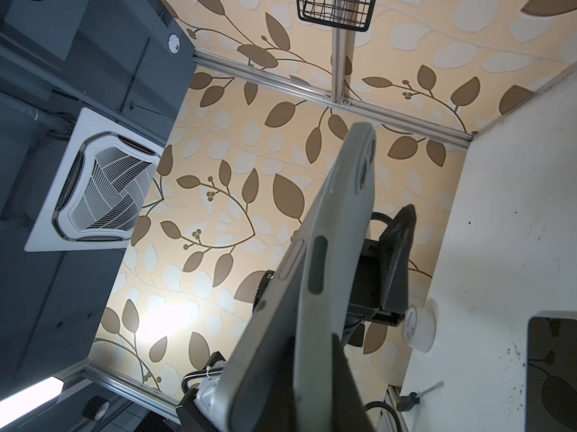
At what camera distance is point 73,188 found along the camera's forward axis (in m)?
1.84

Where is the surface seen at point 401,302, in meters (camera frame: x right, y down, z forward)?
(0.089, 0.063, 0.184)

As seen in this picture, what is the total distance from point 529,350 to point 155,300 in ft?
3.08

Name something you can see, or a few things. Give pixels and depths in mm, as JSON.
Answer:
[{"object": "pale grey-green soft phone case", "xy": [348, 209], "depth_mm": 106}]

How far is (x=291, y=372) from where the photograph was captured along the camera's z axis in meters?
0.07

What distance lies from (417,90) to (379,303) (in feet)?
2.03

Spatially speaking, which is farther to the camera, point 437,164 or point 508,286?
point 437,164

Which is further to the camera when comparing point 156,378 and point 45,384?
point 156,378

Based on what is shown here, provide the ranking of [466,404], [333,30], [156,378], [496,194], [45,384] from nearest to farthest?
[466,404]
[496,194]
[333,30]
[45,384]
[156,378]

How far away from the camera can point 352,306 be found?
0.632 ft

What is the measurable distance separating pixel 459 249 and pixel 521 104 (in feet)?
1.07

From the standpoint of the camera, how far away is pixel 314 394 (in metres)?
0.06

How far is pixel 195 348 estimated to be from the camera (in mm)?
815

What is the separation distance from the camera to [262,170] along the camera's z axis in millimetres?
826

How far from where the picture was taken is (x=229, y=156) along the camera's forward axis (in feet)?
2.79

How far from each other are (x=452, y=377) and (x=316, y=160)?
0.62 meters

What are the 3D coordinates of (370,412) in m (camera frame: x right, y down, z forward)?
(0.242, 0.536, 0.695)

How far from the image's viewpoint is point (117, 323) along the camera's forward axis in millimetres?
870
